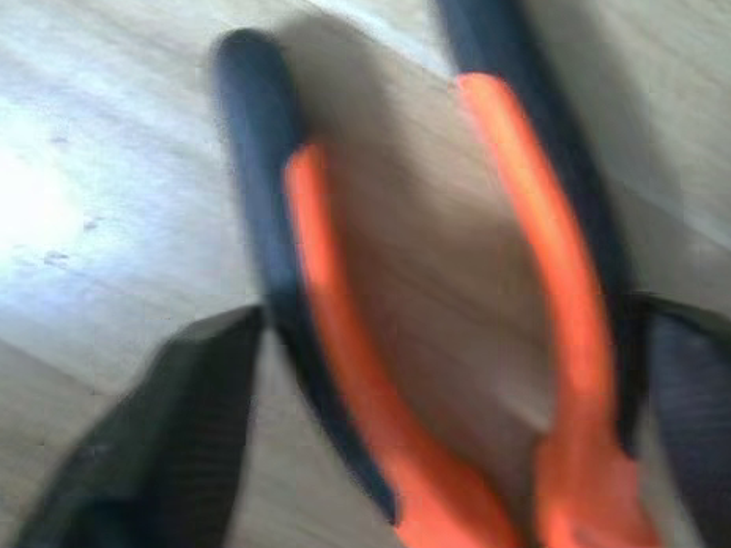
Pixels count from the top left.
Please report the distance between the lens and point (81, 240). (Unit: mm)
117
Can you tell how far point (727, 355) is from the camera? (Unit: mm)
77
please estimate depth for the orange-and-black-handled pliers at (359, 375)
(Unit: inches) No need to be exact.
4
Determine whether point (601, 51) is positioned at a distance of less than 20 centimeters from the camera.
Yes
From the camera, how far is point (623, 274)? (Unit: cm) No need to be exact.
10
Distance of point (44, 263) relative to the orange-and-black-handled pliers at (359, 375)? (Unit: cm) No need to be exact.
7
